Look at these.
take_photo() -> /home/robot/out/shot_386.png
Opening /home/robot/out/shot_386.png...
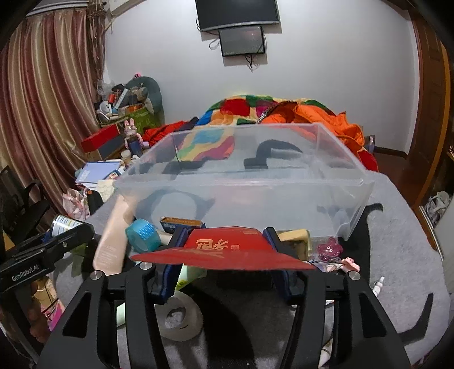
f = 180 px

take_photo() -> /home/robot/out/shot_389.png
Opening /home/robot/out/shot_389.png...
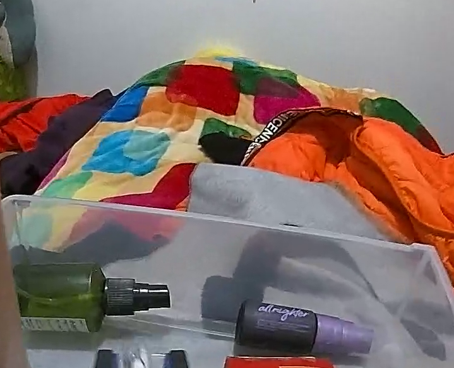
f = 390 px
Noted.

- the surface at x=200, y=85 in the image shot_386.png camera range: 61.7 in
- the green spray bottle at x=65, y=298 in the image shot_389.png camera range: 7.7 in
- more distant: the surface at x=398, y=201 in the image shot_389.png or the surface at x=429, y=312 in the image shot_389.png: the surface at x=398, y=201 in the image shot_389.png
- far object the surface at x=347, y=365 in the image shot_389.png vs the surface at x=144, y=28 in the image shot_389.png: the surface at x=144, y=28 in the image shot_389.png
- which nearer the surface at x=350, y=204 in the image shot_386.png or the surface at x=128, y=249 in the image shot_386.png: the surface at x=350, y=204 in the image shot_386.png
